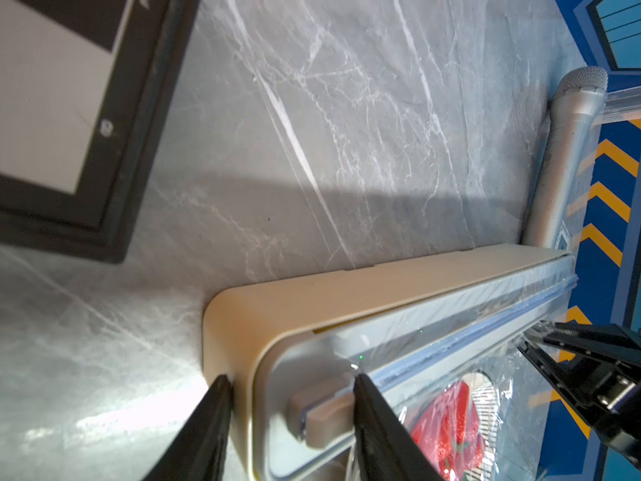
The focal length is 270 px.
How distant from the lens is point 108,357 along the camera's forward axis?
10.3 cm

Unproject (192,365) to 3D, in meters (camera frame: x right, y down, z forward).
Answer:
(-0.063, 0.057, 0.125)

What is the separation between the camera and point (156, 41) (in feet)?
0.232

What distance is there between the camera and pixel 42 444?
0.304 ft

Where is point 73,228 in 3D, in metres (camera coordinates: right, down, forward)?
(-0.064, -0.003, 0.064)

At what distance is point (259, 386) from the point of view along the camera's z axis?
84 millimetres

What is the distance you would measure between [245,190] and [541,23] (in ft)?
1.361

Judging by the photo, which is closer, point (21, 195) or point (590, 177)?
point (21, 195)

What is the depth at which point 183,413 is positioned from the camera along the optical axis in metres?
0.125

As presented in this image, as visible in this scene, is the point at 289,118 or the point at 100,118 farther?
the point at 289,118

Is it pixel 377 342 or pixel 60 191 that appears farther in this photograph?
pixel 377 342

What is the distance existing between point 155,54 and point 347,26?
0.128 meters

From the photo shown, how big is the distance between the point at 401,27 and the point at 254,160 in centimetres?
14.3

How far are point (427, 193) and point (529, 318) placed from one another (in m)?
0.123

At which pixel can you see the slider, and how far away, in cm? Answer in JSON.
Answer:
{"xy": [322, 410], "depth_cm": 8.7}

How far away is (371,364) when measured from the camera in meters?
0.115

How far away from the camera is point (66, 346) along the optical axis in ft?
0.308

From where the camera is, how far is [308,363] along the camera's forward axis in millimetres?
93
